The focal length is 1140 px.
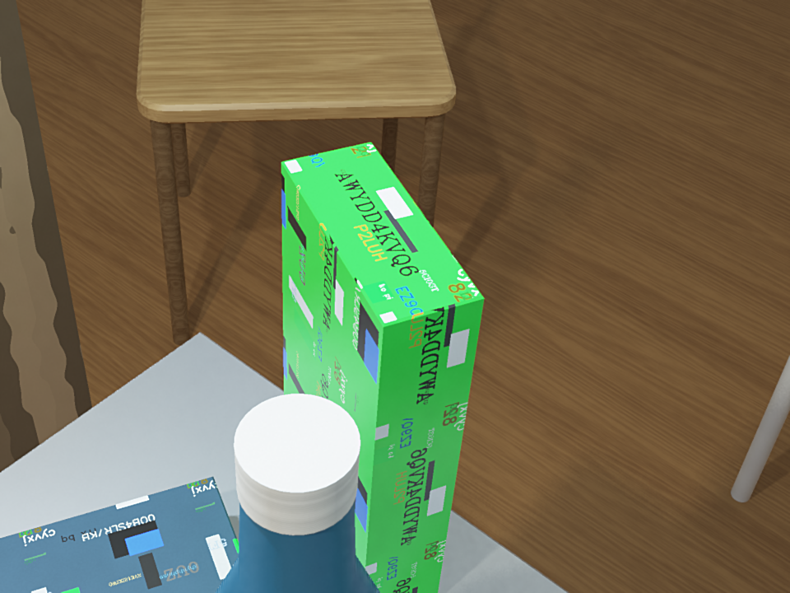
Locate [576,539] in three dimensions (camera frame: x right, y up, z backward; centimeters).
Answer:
(25.6, -34.3, -160.2)

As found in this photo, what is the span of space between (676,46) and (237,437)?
2.498 m

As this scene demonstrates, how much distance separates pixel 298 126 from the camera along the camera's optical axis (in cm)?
228.3

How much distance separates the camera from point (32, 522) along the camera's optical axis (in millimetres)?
522

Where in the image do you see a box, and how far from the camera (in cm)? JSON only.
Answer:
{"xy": [380, 349], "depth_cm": 37.3}

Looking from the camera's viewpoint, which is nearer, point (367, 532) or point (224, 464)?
point (367, 532)

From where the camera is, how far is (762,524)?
1.641m

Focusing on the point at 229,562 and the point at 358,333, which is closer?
the point at 358,333

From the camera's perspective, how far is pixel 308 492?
0.858 ft

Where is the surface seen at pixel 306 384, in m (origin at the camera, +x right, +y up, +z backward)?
(-0.037, -0.036, -0.473)

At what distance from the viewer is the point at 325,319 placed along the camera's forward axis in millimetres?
423

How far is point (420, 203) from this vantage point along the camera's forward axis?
1693 mm

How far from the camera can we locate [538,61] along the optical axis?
8.255 feet

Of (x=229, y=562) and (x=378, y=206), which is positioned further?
(x=229, y=562)

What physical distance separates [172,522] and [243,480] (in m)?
0.236

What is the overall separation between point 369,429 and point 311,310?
0.188 ft

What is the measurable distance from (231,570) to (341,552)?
44 millimetres

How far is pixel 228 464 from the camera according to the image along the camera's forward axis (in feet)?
1.816
